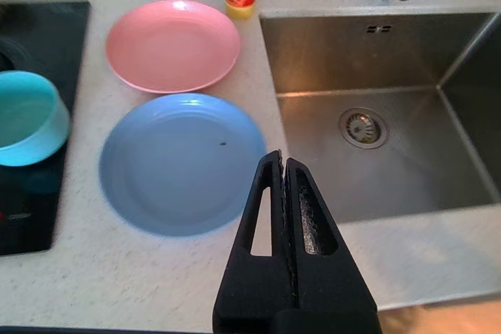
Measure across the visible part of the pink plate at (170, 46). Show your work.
Physical size ~ 19.6 cm
Opposite edges: (105, 46), (240, 46)
Apparent size = 240 - 105 = 135 px
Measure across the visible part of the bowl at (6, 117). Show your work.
Physical size ~ 11.5 cm
Opposite edges: (6, 71), (6, 166)
Apparent size = 166 - 71 = 95 px
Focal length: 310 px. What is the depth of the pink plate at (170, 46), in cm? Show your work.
Depth = focal length * physical size / apparent size = 310 * 19.6 / 135 = 45.0 cm
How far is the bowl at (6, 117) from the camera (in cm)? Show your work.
Depth = focal length * physical size / apparent size = 310 * 11.5 / 95 = 37.5 cm
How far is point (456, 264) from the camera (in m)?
0.369
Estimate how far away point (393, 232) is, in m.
0.380
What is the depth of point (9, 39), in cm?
46.8
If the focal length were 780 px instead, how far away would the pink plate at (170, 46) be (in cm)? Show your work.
Depth = focal length * physical size / apparent size = 780 * 19.6 / 135 = 113.2 cm
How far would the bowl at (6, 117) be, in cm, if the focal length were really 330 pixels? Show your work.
Depth = focal length * physical size / apparent size = 330 * 11.5 / 95 = 39.9 cm
